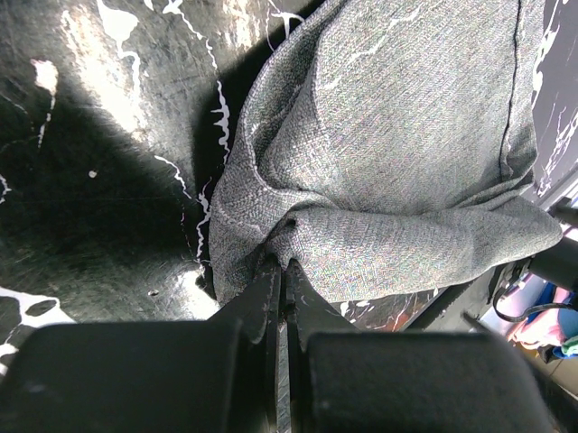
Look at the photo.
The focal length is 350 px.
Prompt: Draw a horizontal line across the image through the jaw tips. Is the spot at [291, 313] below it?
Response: yes

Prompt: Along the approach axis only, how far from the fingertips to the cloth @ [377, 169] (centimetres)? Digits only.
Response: 5.2

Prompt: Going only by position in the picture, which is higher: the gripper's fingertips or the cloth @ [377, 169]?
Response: the cloth @ [377, 169]

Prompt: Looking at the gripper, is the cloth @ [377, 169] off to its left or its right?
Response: right

